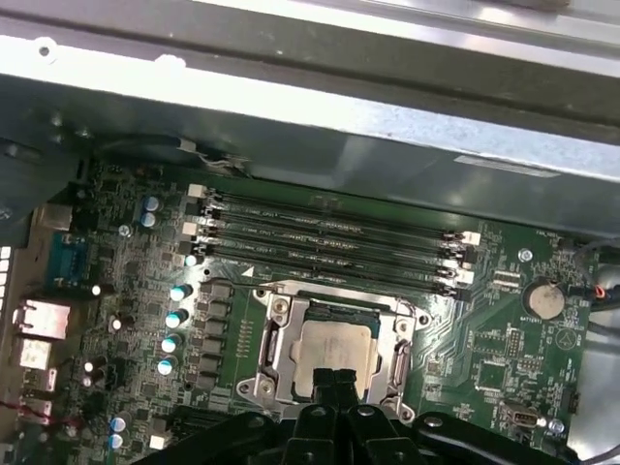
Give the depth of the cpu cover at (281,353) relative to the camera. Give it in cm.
21.1cm
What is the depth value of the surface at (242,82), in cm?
6.9cm
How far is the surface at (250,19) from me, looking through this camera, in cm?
6.8cm
